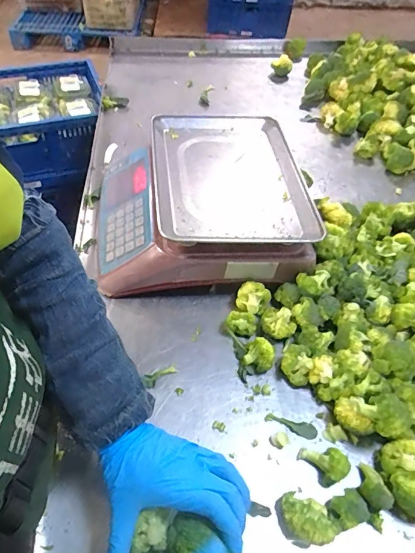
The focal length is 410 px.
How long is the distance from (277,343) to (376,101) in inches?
30.68

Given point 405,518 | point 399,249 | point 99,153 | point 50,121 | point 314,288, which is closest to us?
point 405,518

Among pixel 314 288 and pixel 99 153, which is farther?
pixel 99 153

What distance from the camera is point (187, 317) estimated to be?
0.62 metres

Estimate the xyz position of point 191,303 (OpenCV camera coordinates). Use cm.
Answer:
(-2.9, 4.3, 64.1)

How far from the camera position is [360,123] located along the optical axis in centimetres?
103.9

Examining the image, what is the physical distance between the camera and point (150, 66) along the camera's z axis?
4.030 feet

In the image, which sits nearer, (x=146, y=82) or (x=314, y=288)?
(x=314, y=288)

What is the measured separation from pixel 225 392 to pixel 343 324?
0.19 meters

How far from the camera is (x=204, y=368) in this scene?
0.57 m

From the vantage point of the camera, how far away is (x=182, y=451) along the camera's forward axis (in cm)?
39.6

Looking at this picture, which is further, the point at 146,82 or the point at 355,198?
the point at 146,82

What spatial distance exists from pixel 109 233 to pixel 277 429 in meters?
0.40

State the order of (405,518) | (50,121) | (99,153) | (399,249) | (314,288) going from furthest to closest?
(50,121), (99,153), (399,249), (314,288), (405,518)

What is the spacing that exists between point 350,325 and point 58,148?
1041mm

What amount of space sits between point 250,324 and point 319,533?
0.868ft

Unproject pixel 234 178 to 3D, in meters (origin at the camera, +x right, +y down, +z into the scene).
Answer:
(0.042, -0.168, 0.708)

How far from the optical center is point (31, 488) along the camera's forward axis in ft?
1.14

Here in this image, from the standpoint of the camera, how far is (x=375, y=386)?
53.4 cm

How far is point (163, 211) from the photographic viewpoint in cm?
61.3

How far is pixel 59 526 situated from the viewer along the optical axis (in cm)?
42.1

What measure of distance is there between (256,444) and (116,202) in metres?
0.46

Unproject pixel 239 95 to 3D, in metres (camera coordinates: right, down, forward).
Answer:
(0.081, -0.500, 1.143)
